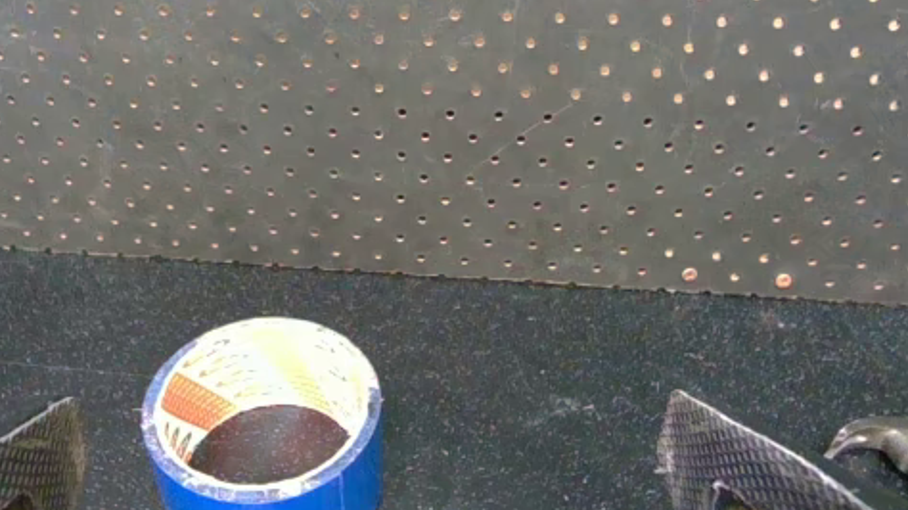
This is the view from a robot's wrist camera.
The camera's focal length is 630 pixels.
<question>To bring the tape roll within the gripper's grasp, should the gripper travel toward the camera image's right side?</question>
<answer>no</answer>
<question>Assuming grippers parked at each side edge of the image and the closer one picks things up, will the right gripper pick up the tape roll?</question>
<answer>no</answer>
